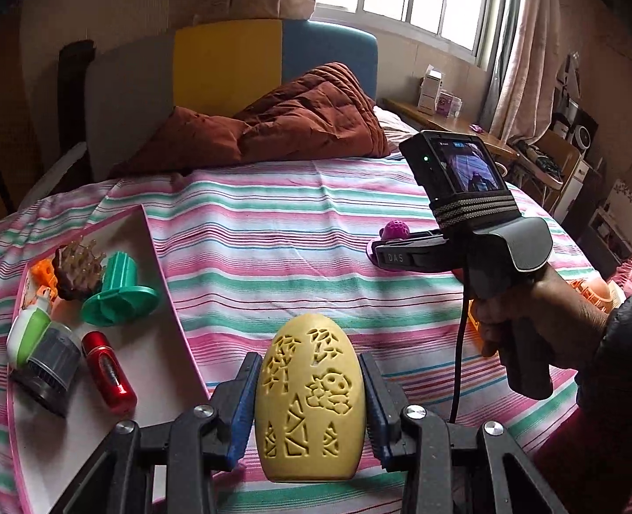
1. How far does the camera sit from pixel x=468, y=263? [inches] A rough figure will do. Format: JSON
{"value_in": 6}
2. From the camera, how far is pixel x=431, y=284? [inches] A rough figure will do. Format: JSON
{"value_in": 11}
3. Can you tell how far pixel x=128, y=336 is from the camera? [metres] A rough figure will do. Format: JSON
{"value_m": 0.18}
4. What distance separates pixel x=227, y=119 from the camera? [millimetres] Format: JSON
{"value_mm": 408}
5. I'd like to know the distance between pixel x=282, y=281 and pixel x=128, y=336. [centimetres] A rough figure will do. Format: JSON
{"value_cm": 15}
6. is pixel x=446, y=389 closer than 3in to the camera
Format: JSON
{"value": false}
